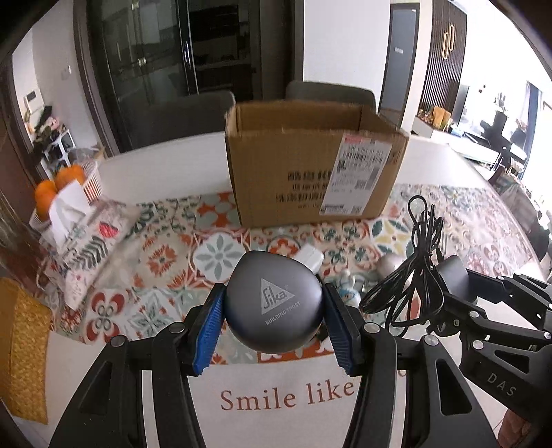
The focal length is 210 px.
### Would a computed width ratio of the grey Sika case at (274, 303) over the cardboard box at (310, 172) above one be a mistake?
yes

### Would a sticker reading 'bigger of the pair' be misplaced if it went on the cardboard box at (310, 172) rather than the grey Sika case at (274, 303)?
no

